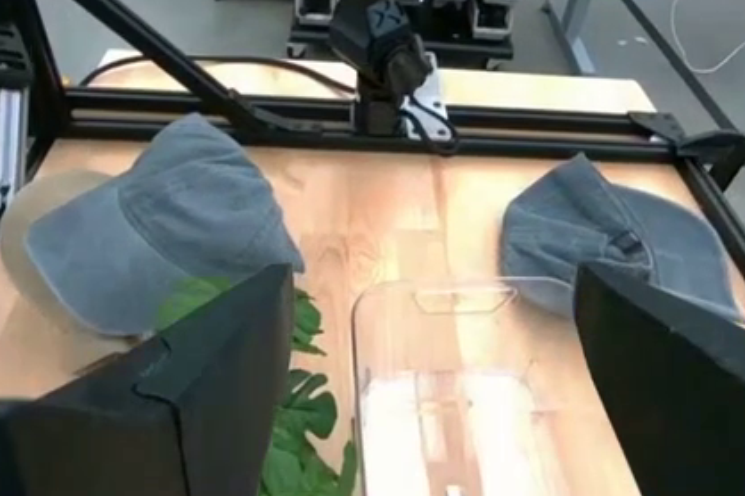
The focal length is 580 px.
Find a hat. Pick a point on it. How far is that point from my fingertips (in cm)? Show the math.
Where the fingertips would meet: pixel (430, 285), depth ≈ 10.9 cm
Hat: pixel (580, 220), depth ≈ 58.0 cm
Ahead = object depth - fingertip depth = 58.0 - 10.9 = 47.1 cm
Right of the fingertips ≈ 19.7 cm
Down from the fingertips ≈ 1.5 cm
Straight-line distance = sqrt(ahead^2 + right^2 + down^2) = sqrt(47.1^2 + 19.7^2 + 1.5^2) = 51.1 cm
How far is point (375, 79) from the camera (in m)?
0.609
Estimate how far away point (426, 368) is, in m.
0.471
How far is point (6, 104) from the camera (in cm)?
56.0
